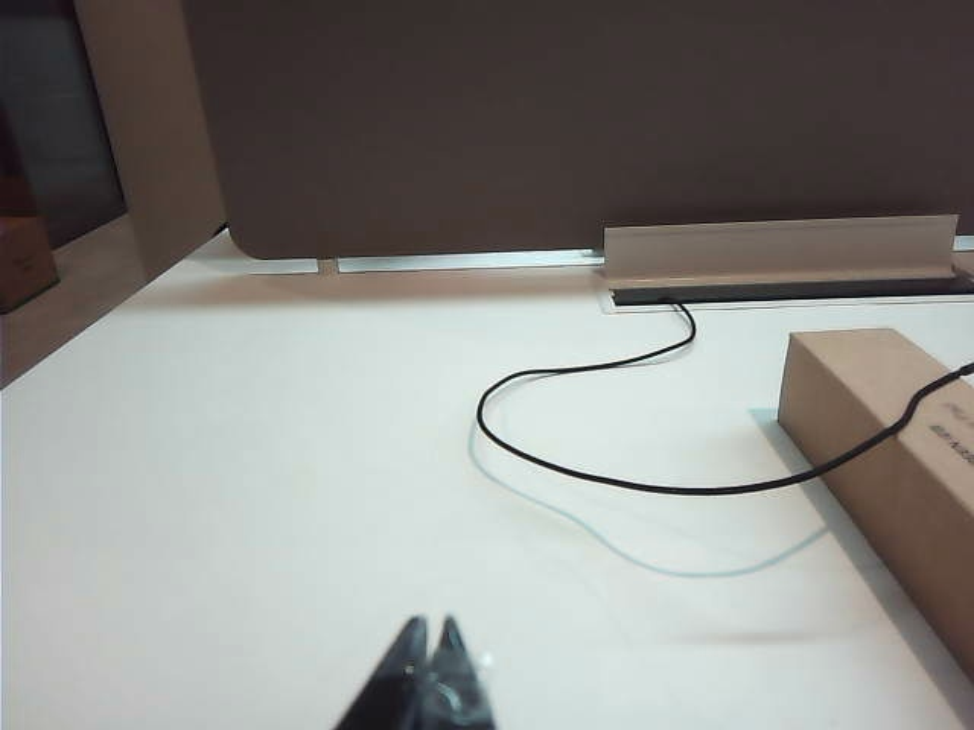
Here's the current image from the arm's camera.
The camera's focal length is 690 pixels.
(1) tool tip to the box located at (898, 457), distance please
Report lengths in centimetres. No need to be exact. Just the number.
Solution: 30
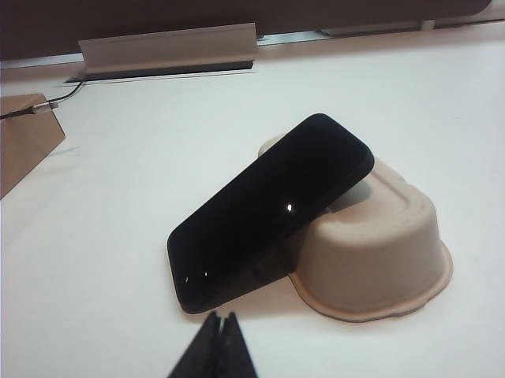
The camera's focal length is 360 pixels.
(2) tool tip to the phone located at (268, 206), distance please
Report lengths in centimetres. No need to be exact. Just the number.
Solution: 15
